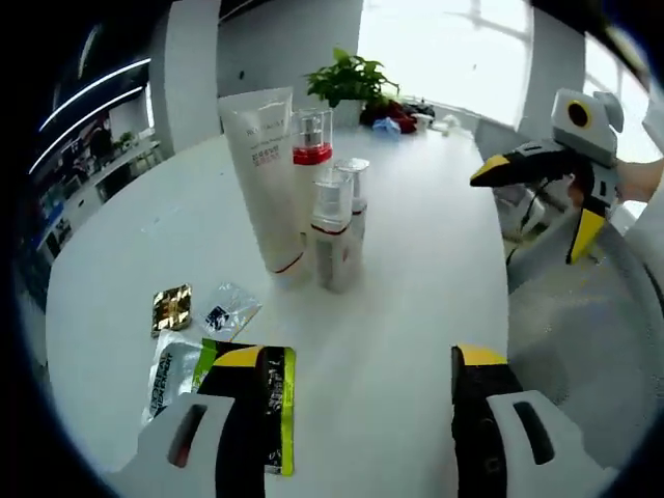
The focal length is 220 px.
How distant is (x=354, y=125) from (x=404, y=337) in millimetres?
924

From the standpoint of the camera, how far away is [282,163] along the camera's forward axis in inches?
5.72

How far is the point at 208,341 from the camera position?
0.547 ft

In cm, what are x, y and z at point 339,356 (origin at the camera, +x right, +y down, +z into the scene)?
(-1.1, 8.7, 17.7)

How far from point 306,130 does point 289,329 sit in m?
0.178

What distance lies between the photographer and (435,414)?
13.8 centimetres

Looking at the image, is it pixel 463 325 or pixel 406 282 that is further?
pixel 406 282

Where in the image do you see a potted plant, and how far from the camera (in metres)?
(353, 78), 0.693 metres

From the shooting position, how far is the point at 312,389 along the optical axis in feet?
0.502

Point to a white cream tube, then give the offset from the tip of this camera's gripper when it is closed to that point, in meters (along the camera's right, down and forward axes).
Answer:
(264, 176), offset (-0.058, -0.105, 0.011)

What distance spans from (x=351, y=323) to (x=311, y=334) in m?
0.039

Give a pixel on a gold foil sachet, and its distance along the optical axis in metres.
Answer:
(171, 308), 0.184 metres

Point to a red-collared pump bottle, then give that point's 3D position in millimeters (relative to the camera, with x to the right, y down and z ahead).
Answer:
(311, 156), at (-35, -84, 171)

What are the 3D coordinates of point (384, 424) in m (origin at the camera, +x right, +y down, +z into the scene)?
(0.025, 0.133, 0.134)

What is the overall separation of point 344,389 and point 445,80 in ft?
7.662

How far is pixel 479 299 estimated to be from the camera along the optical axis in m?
0.227

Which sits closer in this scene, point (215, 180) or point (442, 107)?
point (215, 180)

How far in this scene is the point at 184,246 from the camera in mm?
259

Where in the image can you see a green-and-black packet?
(272,399)

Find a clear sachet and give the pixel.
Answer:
(229, 308)

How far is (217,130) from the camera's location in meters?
2.020

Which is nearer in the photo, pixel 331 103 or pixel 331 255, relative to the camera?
pixel 331 255

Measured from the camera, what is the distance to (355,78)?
69.3 cm
